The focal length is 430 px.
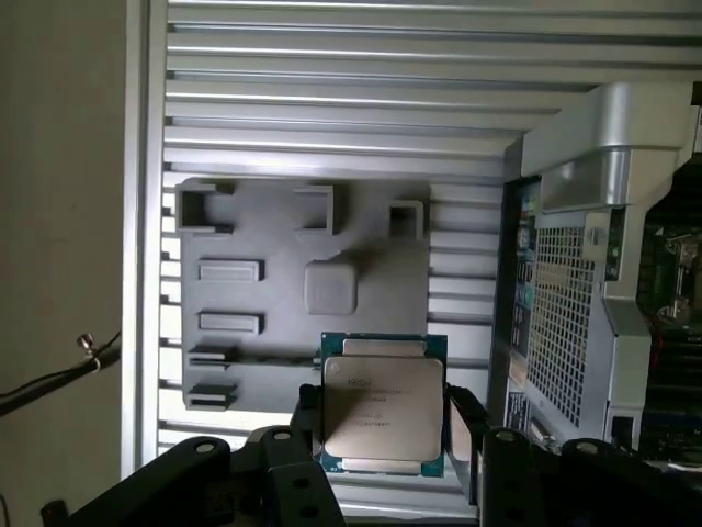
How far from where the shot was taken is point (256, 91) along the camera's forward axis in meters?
0.37

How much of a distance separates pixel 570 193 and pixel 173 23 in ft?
1.15

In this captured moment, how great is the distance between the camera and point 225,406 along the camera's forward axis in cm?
36.3

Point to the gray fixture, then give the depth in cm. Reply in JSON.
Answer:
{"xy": [363, 224], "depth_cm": 36.6}

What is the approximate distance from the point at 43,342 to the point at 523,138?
59.37 inches

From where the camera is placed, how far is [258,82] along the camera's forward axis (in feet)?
1.21

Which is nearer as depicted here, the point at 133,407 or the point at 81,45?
the point at 133,407

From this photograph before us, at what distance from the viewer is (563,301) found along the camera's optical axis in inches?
10.20

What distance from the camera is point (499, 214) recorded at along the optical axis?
36.3 cm

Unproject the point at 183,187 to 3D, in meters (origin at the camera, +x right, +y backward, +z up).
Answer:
(-0.130, -0.335, 0.063)

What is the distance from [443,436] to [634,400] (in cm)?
12.1

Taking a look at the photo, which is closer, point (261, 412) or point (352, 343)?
point (352, 343)

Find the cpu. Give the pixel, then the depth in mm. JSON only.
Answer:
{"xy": [382, 404], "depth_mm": 141}

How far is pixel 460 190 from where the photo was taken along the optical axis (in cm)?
36.3

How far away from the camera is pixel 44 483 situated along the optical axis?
1.35 m

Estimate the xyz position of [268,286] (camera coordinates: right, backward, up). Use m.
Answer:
(-0.071, -0.373, -0.015)

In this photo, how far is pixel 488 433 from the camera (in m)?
0.10

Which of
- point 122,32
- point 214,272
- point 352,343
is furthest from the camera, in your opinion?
point 122,32

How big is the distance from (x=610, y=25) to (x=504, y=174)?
154 millimetres
